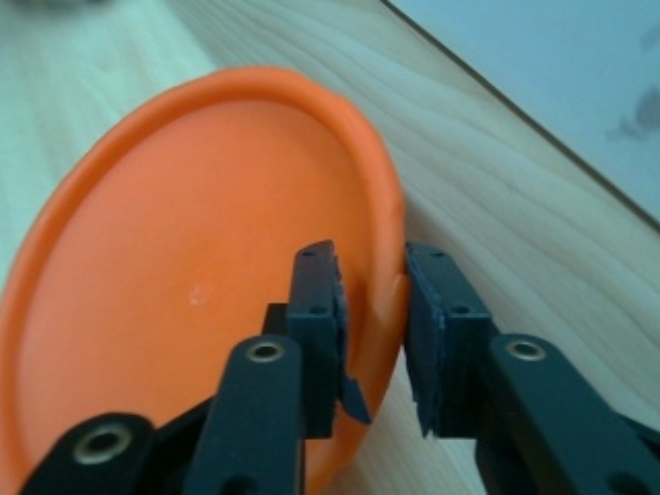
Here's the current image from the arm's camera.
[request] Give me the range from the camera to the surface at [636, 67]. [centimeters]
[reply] 12.2
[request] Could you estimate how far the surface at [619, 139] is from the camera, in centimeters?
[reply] 13.7
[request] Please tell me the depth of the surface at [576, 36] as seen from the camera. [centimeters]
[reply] 13.4
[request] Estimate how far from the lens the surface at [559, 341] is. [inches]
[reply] 5.2
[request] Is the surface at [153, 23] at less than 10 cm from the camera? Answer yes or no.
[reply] no
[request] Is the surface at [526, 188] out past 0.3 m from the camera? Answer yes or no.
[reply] no
